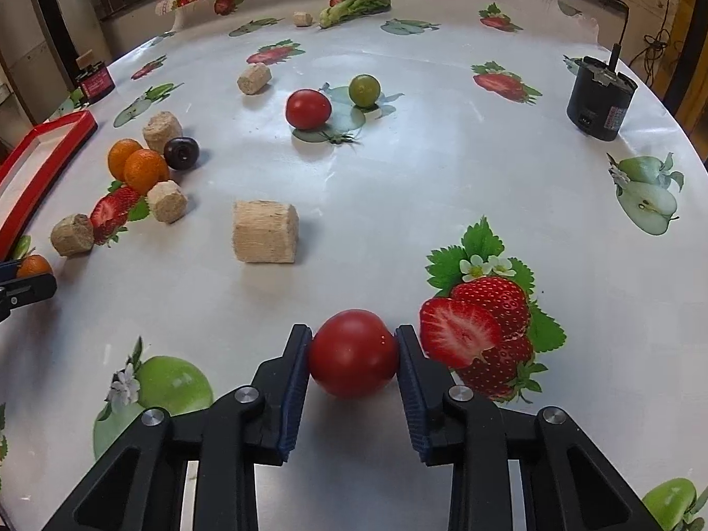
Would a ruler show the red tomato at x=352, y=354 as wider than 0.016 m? Yes.
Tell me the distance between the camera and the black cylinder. 0.185 m.
